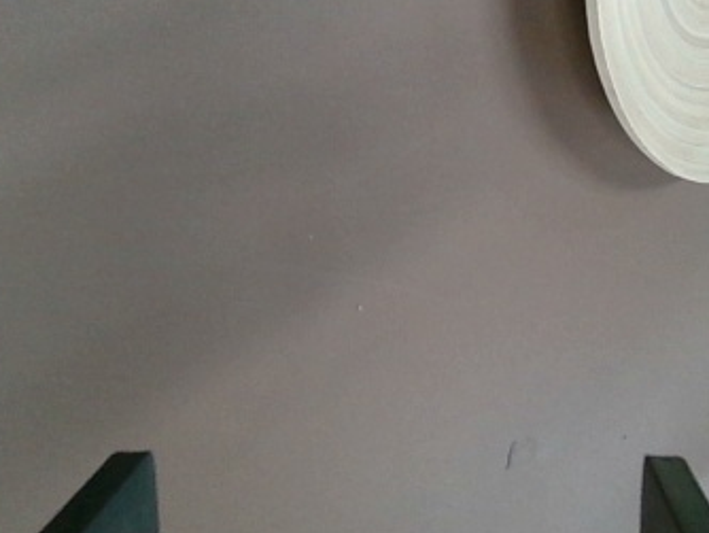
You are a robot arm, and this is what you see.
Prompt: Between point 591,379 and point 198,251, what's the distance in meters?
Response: About 0.313 meters

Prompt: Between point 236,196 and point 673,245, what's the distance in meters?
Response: About 0.344 meters

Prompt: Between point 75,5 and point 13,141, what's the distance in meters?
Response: About 0.058 meters

